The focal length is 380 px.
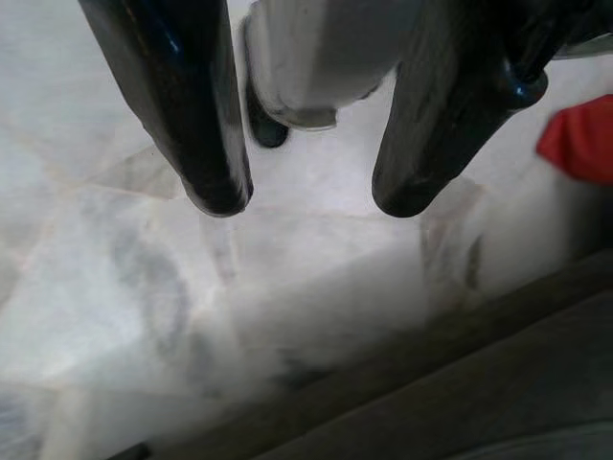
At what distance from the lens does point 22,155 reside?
55.8 cm

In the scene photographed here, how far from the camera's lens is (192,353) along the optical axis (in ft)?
2.077

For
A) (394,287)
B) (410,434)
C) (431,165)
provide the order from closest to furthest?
(431,165) → (410,434) → (394,287)

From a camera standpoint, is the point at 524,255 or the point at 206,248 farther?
the point at 524,255

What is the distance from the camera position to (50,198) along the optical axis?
22.49 inches

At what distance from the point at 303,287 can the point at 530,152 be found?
0.522 metres

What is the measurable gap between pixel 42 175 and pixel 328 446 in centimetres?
55.0

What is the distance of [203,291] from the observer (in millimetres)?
622

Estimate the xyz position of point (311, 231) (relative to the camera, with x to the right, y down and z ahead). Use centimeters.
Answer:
(0.4, 0.4, 63.6)

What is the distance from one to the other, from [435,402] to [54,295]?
1.882 ft

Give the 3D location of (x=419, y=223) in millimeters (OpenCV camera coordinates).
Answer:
(197, -9, 680)

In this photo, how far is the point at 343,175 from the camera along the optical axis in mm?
629

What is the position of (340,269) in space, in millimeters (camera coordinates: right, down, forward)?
(54, 71, 658)

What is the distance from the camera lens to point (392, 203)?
94 millimetres

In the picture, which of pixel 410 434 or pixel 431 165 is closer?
pixel 431 165

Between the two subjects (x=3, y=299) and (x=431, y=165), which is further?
(x=3, y=299)

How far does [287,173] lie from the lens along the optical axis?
0.615 meters

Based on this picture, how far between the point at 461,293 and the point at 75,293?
68.7 cm

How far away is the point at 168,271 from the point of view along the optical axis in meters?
0.609

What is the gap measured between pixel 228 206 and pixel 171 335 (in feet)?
1.979

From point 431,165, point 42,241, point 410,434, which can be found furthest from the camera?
point 42,241

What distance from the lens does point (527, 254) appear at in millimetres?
791

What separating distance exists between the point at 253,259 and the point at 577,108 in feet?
2.171
